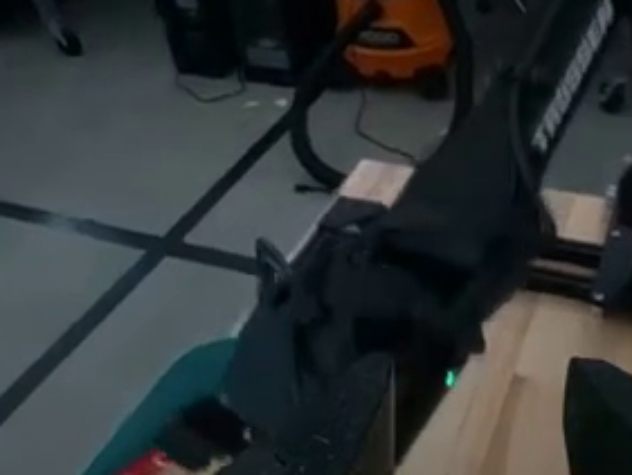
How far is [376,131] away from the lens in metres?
2.79

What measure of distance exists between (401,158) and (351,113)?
15.95 inches

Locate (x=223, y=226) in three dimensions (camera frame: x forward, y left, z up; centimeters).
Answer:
(241.9, 28.6, 3.4)

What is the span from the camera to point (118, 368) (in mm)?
1963

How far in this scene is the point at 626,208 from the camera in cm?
63.5

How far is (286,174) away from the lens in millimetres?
2612

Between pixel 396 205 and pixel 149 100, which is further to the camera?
pixel 149 100

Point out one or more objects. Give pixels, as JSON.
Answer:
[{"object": "basket", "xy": [185, 395]}]

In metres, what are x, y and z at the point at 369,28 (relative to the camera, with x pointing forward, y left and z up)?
(2.851, -0.218, 0.808)

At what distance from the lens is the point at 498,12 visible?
3.36m

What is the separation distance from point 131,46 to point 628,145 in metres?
2.35

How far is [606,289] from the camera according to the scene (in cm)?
70.6

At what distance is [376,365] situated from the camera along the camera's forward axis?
100mm

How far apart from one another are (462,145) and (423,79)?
2.65 meters

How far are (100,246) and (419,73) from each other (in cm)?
138.9

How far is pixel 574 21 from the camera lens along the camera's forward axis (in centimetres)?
37.2

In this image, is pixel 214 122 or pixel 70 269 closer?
pixel 70 269

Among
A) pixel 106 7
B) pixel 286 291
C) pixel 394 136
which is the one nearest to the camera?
pixel 286 291
